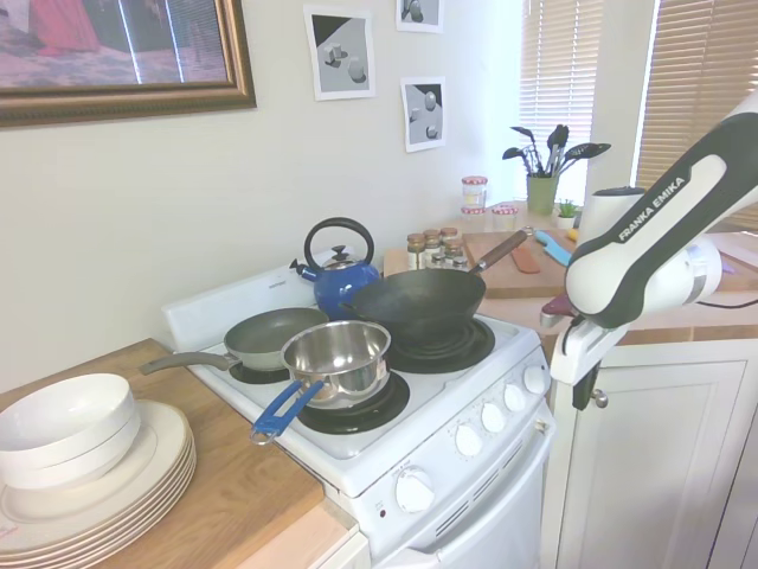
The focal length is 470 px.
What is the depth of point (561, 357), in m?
0.63
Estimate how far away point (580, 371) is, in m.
0.64
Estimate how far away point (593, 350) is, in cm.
65.6
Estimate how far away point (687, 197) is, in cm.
41.7
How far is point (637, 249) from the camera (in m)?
0.46
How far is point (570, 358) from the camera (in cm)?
62.0
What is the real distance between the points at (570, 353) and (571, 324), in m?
0.04
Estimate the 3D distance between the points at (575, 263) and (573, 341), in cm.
13.7
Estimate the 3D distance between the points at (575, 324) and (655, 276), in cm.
14.9
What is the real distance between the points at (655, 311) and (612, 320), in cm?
5.4
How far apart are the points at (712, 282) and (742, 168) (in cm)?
18.9
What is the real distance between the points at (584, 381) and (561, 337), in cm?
12.7
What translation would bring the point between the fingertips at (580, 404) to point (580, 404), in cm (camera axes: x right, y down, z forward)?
-0.5, -0.3, -1.0
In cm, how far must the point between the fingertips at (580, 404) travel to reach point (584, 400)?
2.4
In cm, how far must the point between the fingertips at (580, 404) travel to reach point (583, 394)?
3.4
